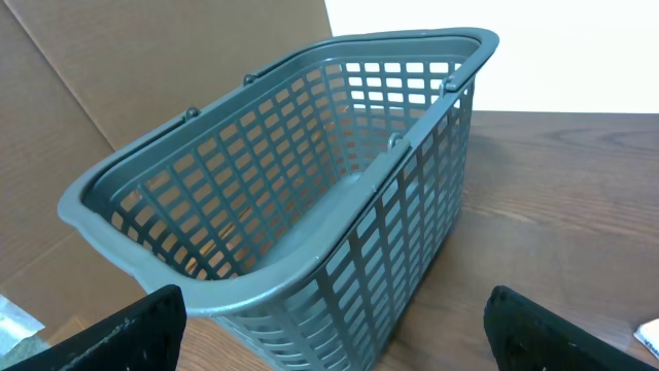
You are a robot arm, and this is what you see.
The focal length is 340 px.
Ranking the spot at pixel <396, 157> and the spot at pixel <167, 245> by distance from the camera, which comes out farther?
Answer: spot at pixel <167, 245>
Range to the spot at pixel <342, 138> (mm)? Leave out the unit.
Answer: 629
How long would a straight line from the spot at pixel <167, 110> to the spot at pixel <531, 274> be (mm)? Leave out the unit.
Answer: 581
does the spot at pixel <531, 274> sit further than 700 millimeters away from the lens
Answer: nope
